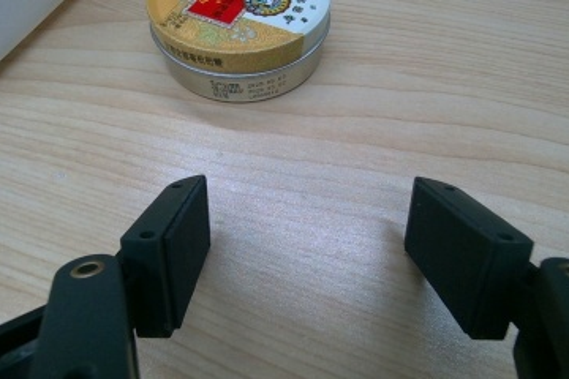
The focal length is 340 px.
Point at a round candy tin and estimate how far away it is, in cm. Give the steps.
Pixel: (241, 45)
Opposite edges: (163, 50), (320, 50)
Apparent span = 320 - 163 = 157 px
Physical span: about 5.8 cm
Depth = focal length * physical span / apparent span = 340 * 5.8 / 157 = 12.6 cm
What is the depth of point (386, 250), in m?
0.106
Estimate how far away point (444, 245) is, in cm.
7.6
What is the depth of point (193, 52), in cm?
11.8
